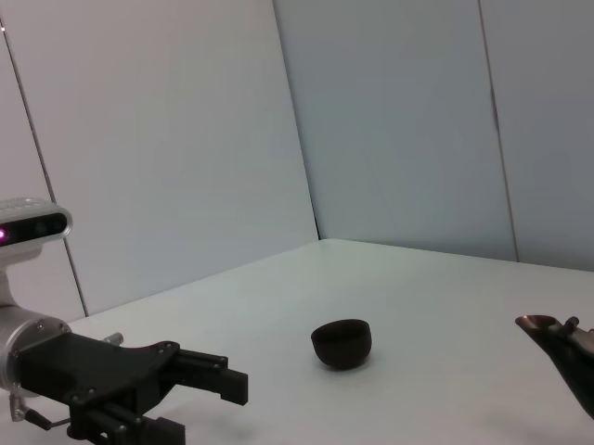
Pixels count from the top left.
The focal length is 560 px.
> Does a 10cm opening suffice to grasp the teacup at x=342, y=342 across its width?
yes
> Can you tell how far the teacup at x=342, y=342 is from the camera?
46cm
